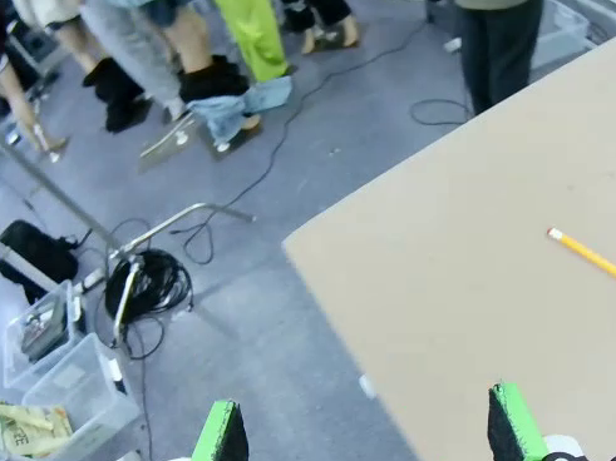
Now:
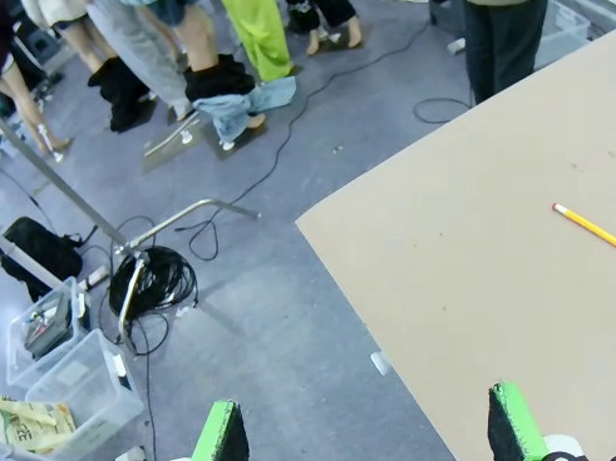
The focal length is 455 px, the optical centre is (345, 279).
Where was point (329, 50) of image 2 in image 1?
[324, 49]
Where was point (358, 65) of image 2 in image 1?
[354, 65]
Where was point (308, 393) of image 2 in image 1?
[302, 400]
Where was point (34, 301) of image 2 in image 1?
[30, 304]
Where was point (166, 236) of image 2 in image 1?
[161, 238]
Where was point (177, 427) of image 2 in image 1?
[172, 432]
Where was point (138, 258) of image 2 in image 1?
[133, 262]
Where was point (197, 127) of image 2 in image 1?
[192, 127]
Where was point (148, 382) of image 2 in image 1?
[144, 386]
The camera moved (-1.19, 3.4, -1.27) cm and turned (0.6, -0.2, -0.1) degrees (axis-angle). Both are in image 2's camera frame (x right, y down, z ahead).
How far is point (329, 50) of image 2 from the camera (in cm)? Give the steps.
Match in image 1: (324, 49)
Lens distortion: too large to triangulate
Estimated depth ≈ 239.6 cm
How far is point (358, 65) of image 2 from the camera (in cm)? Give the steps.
Match in image 1: (354, 65)
Lens distortion: too large to triangulate
Estimated depth ≈ 223.7 cm
